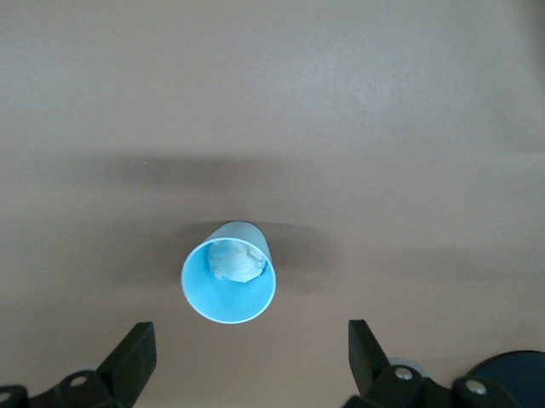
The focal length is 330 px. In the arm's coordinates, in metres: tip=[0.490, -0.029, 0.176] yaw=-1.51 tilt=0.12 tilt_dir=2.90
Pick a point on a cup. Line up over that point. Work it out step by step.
Cup: pixel (226, 301)
Where the gripper would land: (268, 225)
Offset right in the picture ≈ -0.038 m
Offset up in the picture ≈ -0.059 m
Picture right, in the arm's axes = (cos(yaw), sin(yaw)) = (cos(-1.51), sin(-1.51)) = (0.061, -0.998)
Picture up, in the arm's axes = (-sin(yaw), cos(yaw)) = (0.998, 0.061)
Move = offset right × picture right + offset up × picture up = -0.038 × (0.061, -0.998) + (-0.059) × (0.998, 0.061) = (-0.061, 0.034) m
Target = tip + move = (0.490, -0.029) + (-0.061, 0.034) = (0.429, 0.005) m
Length of the move = √((-0.061)² + 0.034²) = 0.070 m
Lined up before moving (within 0.02 m)? 0.070 ≥ 0.02, so no
